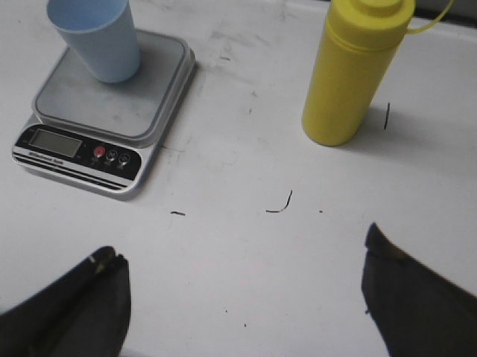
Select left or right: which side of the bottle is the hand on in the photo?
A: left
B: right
A

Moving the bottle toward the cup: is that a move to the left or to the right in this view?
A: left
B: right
A

